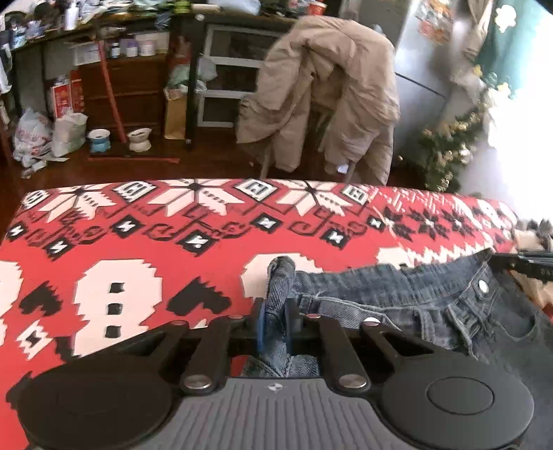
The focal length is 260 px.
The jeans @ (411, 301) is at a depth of 198 mm.
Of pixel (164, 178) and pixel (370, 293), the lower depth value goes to pixel (370, 293).
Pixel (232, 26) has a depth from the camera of 1143 mm.
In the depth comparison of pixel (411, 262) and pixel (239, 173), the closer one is pixel (411, 262).
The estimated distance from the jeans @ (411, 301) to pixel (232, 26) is 1545 mm.
